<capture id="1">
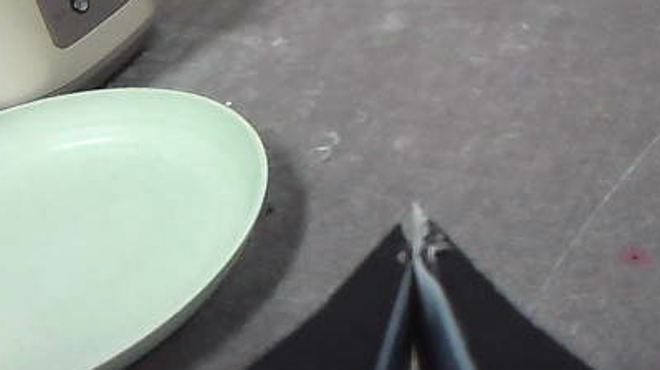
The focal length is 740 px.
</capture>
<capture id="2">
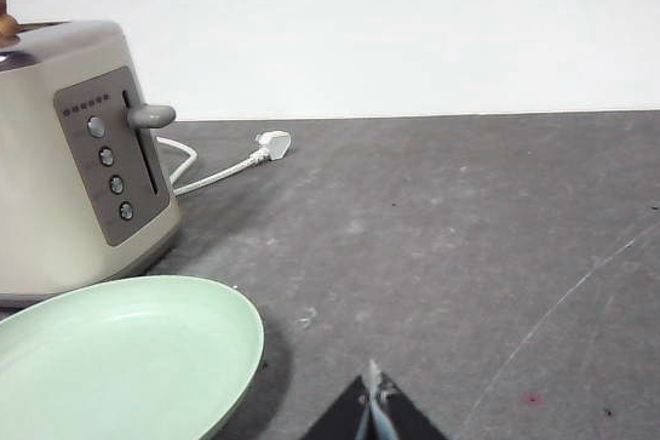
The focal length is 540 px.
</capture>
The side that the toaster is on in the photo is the left.
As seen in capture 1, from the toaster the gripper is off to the right.
